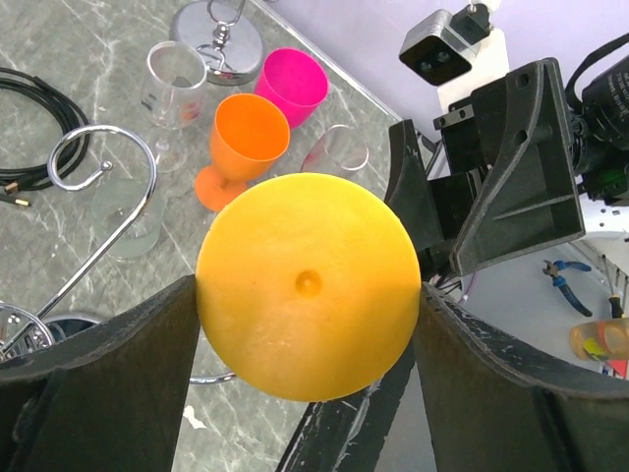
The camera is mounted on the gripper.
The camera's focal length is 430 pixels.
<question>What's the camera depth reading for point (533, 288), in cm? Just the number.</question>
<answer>80.2</answer>
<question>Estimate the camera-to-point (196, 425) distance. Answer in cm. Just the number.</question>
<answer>49.8</answer>
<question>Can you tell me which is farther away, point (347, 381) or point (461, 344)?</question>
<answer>point (347, 381)</answer>
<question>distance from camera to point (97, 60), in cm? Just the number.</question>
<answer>59.4</answer>
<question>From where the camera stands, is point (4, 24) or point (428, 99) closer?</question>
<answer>point (4, 24)</answer>
